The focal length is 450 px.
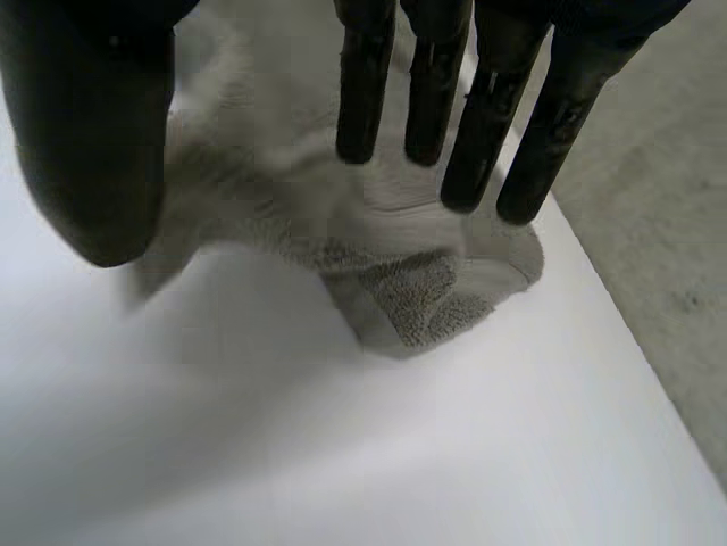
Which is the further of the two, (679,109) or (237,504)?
(679,109)

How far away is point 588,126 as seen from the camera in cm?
61.6

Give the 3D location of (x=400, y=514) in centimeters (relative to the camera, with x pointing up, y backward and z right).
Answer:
(-13.2, -24.0, 2.2)

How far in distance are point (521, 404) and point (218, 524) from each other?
0.759ft

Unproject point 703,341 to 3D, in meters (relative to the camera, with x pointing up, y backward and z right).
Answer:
(-0.084, -0.511, 0.397)

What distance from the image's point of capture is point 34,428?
0.182 metres

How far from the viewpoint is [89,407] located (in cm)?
19.5

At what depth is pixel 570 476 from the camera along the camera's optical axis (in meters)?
0.325

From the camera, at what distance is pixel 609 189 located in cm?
59.3

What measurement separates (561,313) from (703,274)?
20.3cm

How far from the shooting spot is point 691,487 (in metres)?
0.440

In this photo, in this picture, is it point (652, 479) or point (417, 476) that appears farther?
point (652, 479)

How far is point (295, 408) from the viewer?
9.48 inches

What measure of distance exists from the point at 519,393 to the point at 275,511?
8.25 inches

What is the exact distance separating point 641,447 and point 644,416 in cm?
5.4

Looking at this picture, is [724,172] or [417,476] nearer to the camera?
[417,476]

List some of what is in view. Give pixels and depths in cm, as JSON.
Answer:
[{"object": "grey floor", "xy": [659, 205], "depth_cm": 55.1}]

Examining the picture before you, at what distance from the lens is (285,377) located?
248mm
